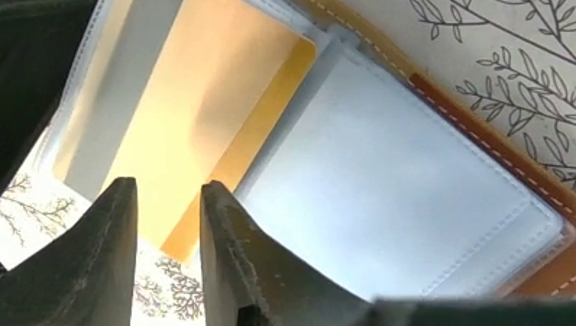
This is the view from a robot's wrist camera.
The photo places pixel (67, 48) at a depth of 17.2 centimetres.
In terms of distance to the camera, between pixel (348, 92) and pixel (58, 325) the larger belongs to pixel (348, 92).
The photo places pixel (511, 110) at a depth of 15.3 centimetres.
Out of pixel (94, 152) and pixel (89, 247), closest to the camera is pixel (89, 247).
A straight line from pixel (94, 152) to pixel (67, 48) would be 3.4 centimetres long.
